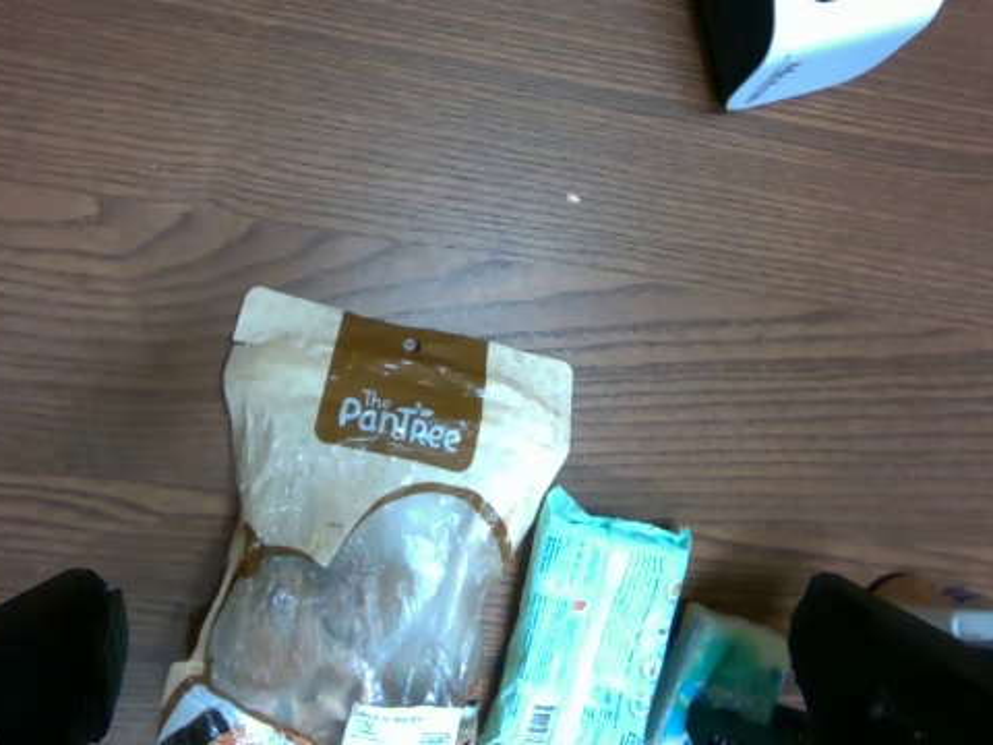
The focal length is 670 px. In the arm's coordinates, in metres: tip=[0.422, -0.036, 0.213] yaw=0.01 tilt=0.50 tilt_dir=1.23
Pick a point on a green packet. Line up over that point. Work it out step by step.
Green packet: at (729, 667)
Spot straight below the gripper: (351, 459)
Offset right in the picture ≈ 0.177 m
Offset up in the picture ≈ -0.101 m
Picture right, in the arm's axes = (cos(yaw), sin(yaw)) = (cos(0.01), sin(0.01)) = (1.000, 0.010)
Picture up, in the arm's axes = (-sin(yaw), cos(yaw)) = (-0.010, 1.000)
Move = offset right × picture right + offset up × picture up = 0.177 × (1.000, 0.010) + (-0.101) × (-0.010, 1.000) = (0.178, -0.099) m
New position = tip + move = (0.422, -0.036) + (0.178, -0.099) = (0.600, -0.135) m
Distance to move = √(0.178² + (-0.099)²) = 0.204 m
Already lined up (within 0.02 m)? 0.204 ≥ 0.02, so no
